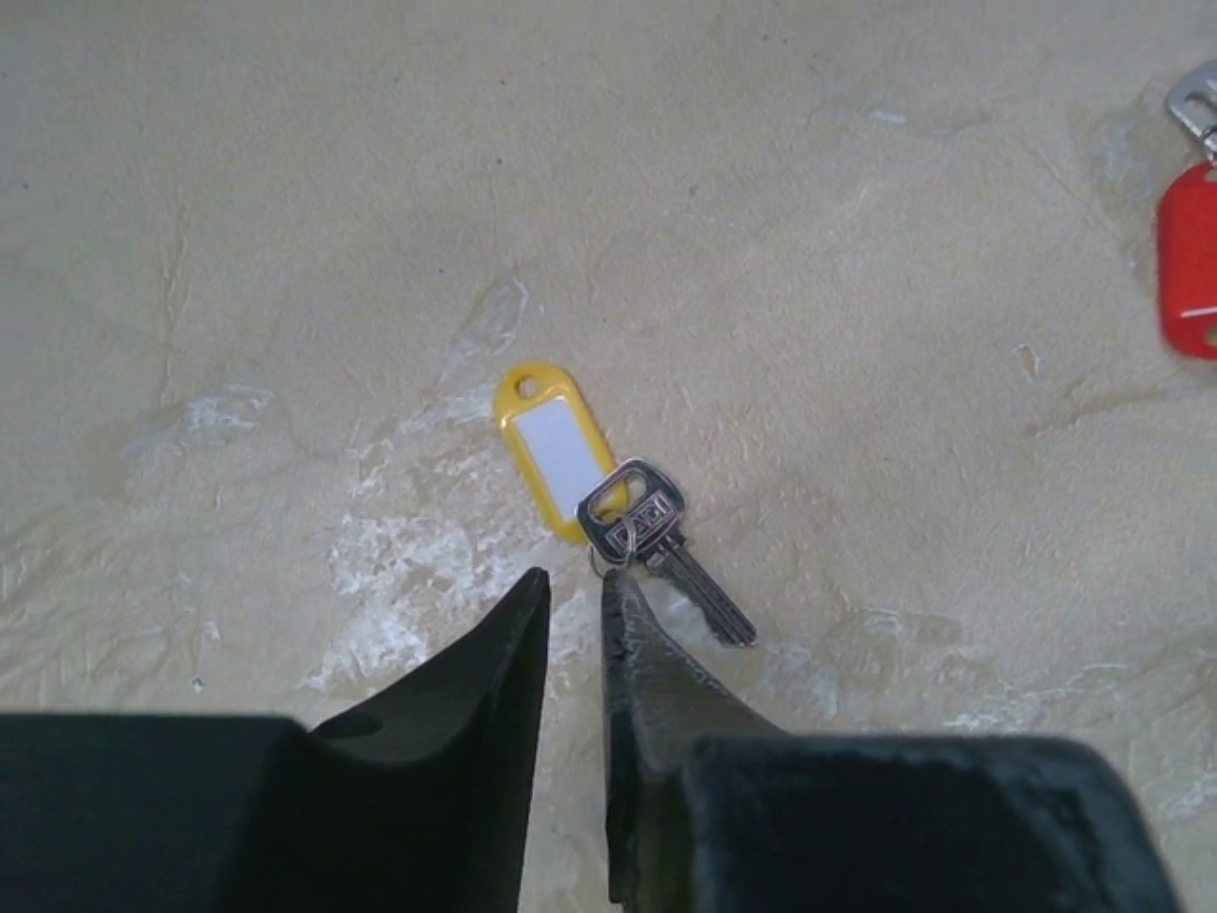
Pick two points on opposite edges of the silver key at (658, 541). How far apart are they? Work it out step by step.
True size: about 5.3 cm
Edge pixels: (600, 483), (755, 637)
Apparent size = sqrt((755 - 600)^2 + (637 - 483)^2) = 218 px
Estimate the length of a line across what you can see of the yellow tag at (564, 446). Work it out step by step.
True size: about 2.2 cm
Edge pixels: (519, 469), (597, 430)
Apparent size = sqrt((597 - 519)^2 + (469 - 430)^2) = 87 px
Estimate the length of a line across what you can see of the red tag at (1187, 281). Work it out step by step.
True size: about 4.5 cm
Edge pixels: (1187, 172), (1187, 354)
Apparent size = 354 - 172 = 182 px
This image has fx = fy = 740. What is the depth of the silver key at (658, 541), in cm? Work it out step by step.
Depth = focal length * true size / apparent size = 740 * 5.3 / 218 = 18.0 cm
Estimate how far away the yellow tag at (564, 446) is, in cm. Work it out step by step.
Depth = focal length * true size / apparent size = 740 * 2.2 / 87 = 18.7 cm
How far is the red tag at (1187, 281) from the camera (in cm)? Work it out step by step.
Depth = focal length * true size / apparent size = 740 * 4.5 / 182 = 18.3 cm
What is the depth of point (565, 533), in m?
0.184
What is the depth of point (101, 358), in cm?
20.5
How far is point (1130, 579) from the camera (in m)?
0.170
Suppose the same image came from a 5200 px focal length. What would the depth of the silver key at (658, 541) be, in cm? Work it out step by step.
Depth = focal length * true size / apparent size = 5200 * 5.3 / 218 = 126.4 cm
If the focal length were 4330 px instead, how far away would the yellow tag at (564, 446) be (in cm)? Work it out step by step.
Depth = focal length * true size / apparent size = 4330 * 2.2 / 87 = 109.5 cm
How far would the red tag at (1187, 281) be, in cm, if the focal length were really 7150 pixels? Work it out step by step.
Depth = focal length * true size / apparent size = 7150 * 4.5 / 182 = 176.8 cm
